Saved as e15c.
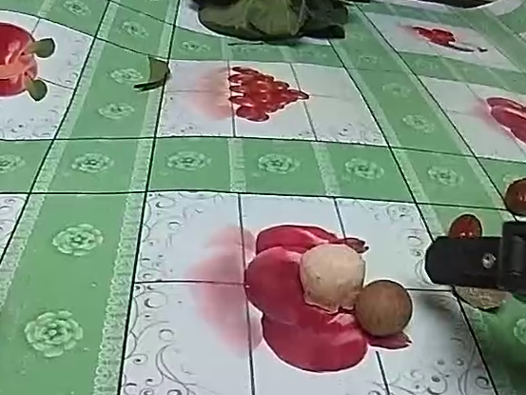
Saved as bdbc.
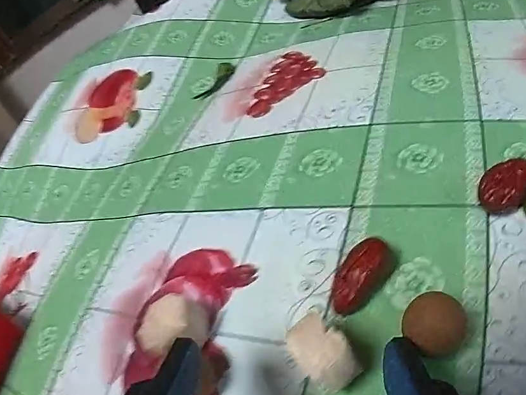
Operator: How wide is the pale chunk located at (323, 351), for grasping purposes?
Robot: 0.018 m.
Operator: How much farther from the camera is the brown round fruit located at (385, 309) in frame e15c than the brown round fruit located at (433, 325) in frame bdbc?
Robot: 0.099 m.
